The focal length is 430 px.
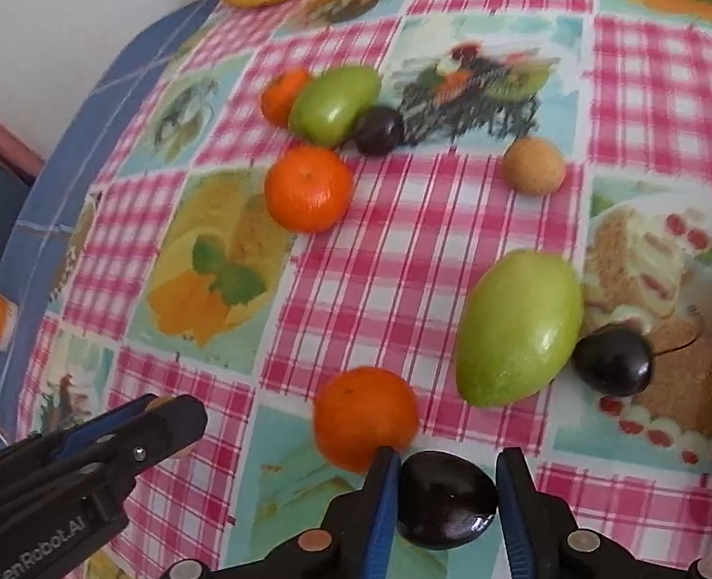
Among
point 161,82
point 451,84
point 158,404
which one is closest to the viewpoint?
point 158,404

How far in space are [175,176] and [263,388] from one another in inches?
7.40

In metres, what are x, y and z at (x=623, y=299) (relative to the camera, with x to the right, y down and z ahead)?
(0.098, 0.002, 0.138)

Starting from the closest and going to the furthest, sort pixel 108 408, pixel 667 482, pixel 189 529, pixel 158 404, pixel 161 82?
1. pixel 667 482
2. pixel 158 404
3. pixel 189 529
4. pixel 108 408
5. pixel 161 82

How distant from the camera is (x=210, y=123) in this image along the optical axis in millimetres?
303

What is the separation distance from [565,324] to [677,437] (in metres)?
0.061

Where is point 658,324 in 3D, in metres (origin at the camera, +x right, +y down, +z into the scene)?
(0.108, 0.010, 0.129)

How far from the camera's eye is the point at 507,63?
0.676 ft

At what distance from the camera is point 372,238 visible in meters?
0.195

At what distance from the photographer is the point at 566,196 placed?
16.3 centimetres

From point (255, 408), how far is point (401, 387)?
3.19 inches

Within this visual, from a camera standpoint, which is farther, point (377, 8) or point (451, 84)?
point (377, 8)

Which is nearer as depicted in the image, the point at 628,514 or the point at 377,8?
the point at 628,514

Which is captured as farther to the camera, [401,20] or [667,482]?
[401,20]

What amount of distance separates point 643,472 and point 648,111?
0.165 meters

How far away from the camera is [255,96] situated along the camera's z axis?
291mm

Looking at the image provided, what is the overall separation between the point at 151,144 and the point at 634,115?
0.358 m

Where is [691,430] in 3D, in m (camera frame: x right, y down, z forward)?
(0.113, 0.046, 0.109)

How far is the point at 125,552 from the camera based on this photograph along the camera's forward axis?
0.194 m

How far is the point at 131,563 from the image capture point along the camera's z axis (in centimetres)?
18.9

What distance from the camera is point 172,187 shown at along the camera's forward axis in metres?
0.289

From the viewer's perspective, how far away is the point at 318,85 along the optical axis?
20.9cm
